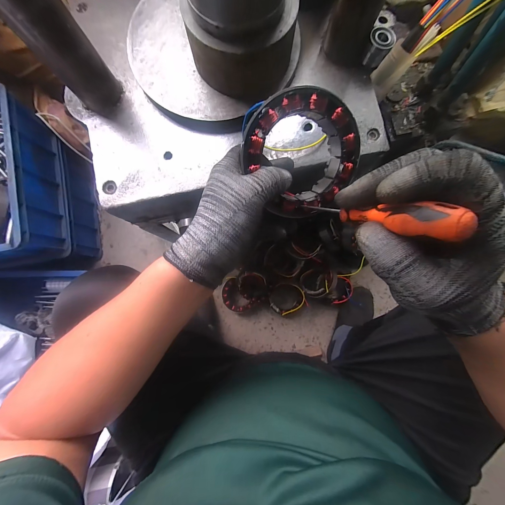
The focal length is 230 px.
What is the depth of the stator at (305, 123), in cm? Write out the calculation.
Edge pixels: (298, 85), (298, 218)
Actual size: about 13.4 cm
Apparent size = 218 - 85 = 133 px
Depth = focal length * actual size / apparent size = 230 * 13.4 / 133 = 23.2 cm
